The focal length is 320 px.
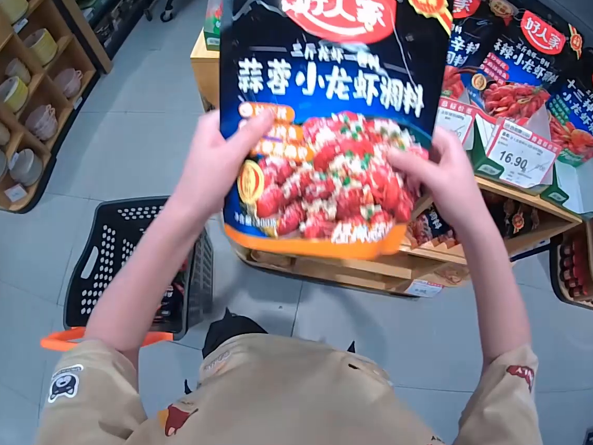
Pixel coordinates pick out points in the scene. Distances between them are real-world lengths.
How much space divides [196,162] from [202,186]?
0.02m

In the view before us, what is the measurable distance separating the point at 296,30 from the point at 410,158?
5.35 inches

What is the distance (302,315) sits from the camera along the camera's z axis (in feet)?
4.61

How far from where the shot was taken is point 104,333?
11.02 inches

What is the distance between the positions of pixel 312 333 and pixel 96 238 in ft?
3.29

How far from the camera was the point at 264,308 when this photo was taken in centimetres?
139.8

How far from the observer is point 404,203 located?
28.7 cm

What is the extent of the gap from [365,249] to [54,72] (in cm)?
232.2

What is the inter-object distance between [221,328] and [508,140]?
0.77 meters

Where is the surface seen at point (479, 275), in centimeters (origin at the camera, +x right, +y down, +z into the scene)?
(19.1, 4.9, 28.9)

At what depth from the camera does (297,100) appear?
236mm

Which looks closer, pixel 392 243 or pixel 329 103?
pixel 329 103

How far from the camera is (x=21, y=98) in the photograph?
1.19 m

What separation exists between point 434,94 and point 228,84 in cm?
17.1

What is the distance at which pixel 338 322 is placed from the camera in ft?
4.79

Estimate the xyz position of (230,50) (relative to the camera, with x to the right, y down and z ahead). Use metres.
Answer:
(-0.046, -0.138, 0.225)

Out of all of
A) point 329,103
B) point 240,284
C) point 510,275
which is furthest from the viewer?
point 240,284

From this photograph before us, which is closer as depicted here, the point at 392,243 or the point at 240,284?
the point at 392,243

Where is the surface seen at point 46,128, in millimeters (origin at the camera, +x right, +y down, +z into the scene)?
(-1555, -660, 1535)

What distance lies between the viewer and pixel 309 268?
1372 mm

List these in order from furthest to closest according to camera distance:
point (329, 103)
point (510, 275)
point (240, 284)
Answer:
point (240, 284) → point (510, 275) → point (329, 103)

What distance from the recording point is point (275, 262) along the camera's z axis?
138.1 cm
